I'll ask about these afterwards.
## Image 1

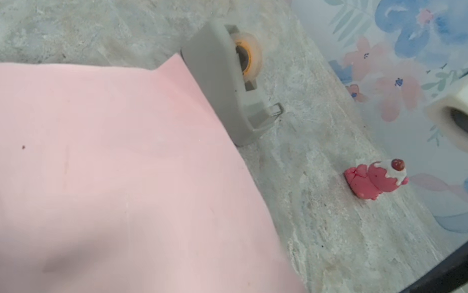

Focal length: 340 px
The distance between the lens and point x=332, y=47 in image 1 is 70.6 centimetres.
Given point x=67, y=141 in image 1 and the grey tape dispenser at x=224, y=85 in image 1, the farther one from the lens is the grey tape dispenser at x=224, y=85 in image 1.
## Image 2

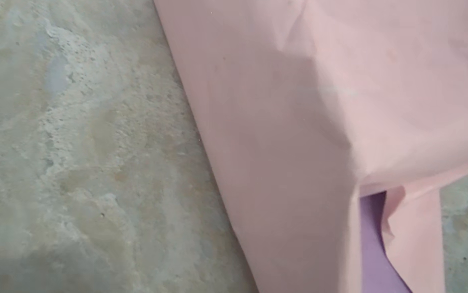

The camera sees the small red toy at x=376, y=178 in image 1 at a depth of 45.9 centimetres.
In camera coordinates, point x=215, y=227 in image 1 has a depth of 20.4 centimetres.
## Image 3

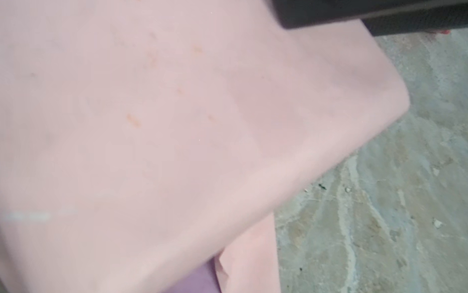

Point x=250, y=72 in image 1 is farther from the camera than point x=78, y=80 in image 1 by 15.8 centimetres.
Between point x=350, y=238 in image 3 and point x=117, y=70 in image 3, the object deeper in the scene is point x=350, y=238 in image 3.
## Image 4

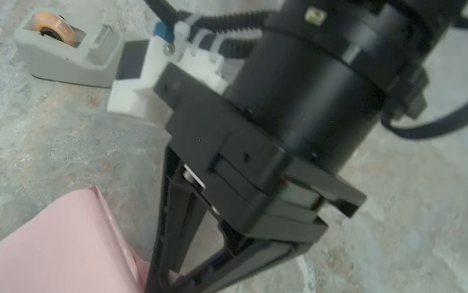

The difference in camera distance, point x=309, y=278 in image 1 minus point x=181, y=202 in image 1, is 14.6 centimetres.
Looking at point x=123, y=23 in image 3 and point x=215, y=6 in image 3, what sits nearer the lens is point x=123, y=23 in image 3.
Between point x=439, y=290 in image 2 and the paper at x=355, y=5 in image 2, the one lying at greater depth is point x=439, y=290 in image 2.
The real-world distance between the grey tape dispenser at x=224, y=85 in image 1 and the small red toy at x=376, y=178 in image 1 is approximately 22.7 centimetres.
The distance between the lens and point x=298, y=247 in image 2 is 11.6 centimetres.
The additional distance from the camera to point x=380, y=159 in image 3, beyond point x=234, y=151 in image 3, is 17.6 centimetres.
